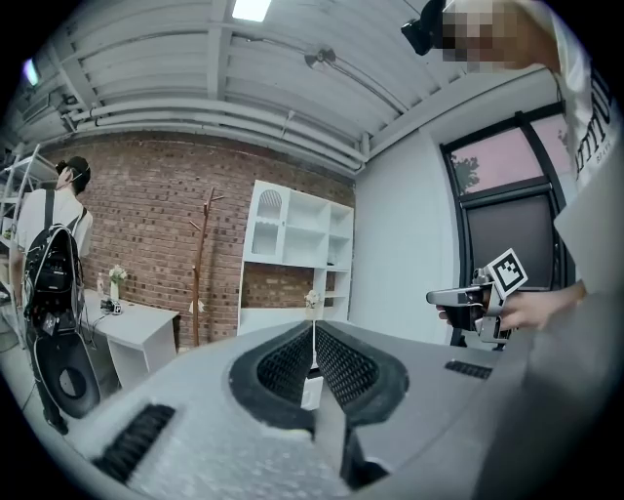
What's the depth to the spot at x=303, y=276?

approx. 155 cm

I'd like the distance from the camera to the spot at x=298, y=305.

approx. 150 cm

Estimate the distance that separates the spot at x=303, y=276 and the spot at x=389, y=248.

approx. 93 cm

For this image, determine the depth of the spot at x=276, y=136.

approx. 124 cm

